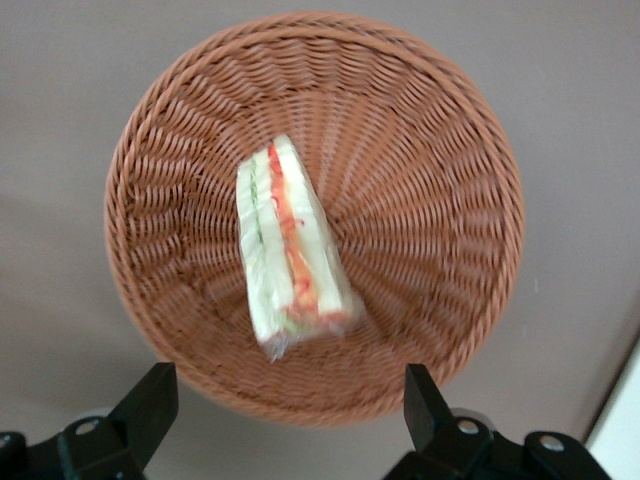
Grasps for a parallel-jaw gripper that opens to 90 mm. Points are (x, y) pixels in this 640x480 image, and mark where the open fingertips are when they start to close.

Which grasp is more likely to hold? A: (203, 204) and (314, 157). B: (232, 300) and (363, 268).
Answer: B

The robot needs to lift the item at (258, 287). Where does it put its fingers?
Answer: [[238, 295], [349, 263]]

